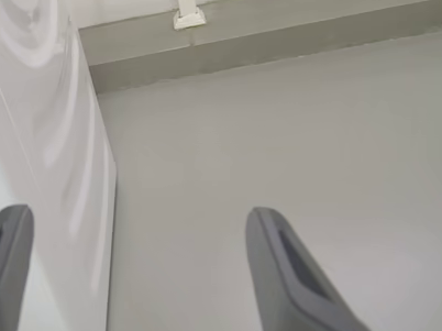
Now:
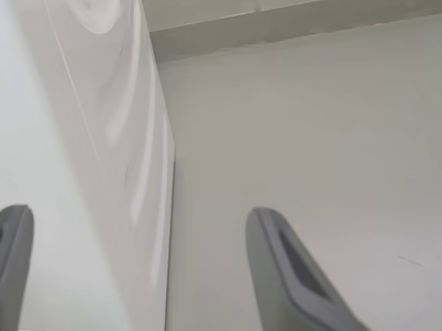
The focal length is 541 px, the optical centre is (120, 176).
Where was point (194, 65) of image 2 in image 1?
[134, 95]
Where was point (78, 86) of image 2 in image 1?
[14, 114]
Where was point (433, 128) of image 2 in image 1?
[347, 148]
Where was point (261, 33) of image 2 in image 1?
[196, 65]
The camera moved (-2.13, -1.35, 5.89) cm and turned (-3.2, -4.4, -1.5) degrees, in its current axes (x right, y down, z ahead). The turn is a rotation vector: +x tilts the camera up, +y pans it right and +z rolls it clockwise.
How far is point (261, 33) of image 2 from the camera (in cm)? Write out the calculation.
Same point in image 1: (196, 65)
Lens distortion: small
Without the rotation = (196, 65) rotated by (3.2, 4.4, 1.5) degrees = (244, 34)
Shift in x = 244 − 261 = -17 px
Pixels from centre = 244 − 120 = 124 px
Depth = (focal length × move right − pixels from centre × move ahead) / shift = (541 × (-2.13) − 124 × 5.89) / (-17) = (-1152.33 − 730.36) / (-17) = -1882.69 / (-17) = 110.7 cm
